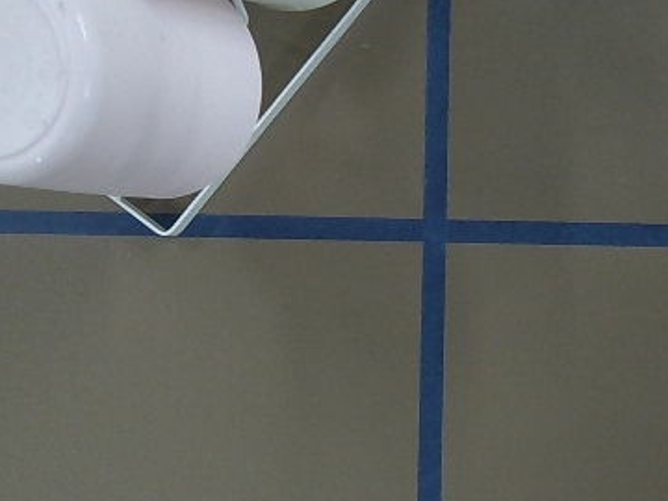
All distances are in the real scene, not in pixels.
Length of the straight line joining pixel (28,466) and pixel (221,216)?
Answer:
13.4 cm
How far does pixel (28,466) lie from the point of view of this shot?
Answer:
38.2 cm
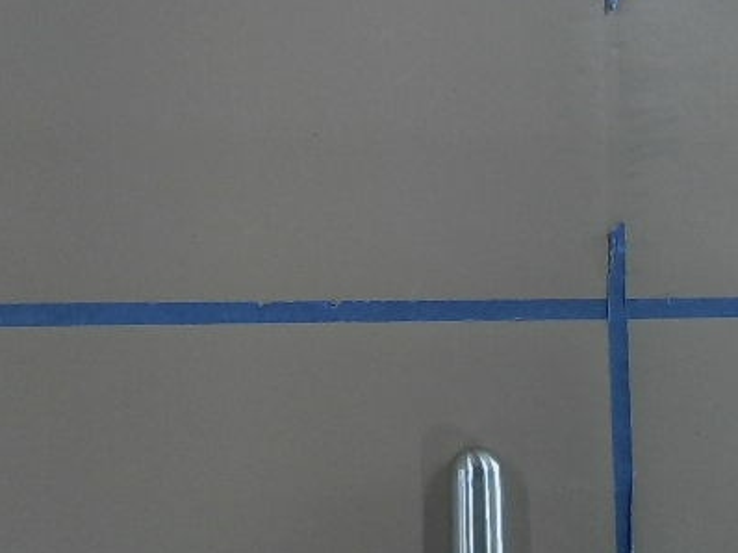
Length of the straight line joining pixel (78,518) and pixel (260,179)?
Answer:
16.3 cm
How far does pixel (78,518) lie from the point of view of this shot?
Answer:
38.2 cm
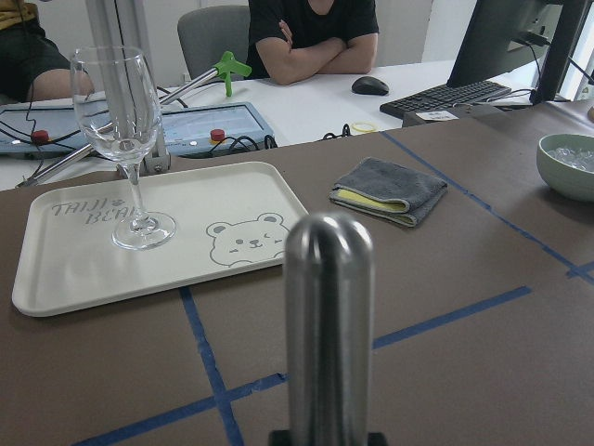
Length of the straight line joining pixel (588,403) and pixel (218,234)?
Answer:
37.7 cm
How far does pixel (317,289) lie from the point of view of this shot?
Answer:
10.0 cm
